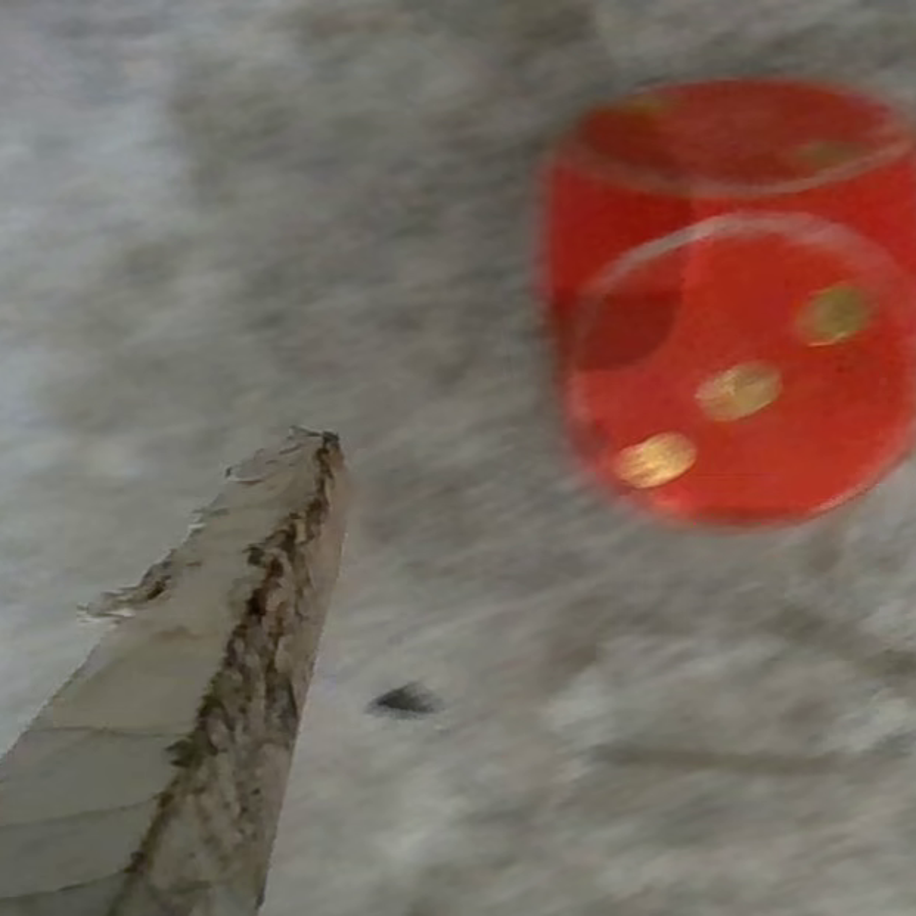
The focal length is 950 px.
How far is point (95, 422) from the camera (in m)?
0.189
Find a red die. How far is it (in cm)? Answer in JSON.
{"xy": [738, 301], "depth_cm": 10.5}
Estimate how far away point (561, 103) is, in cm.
14.2
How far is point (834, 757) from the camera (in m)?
0.235
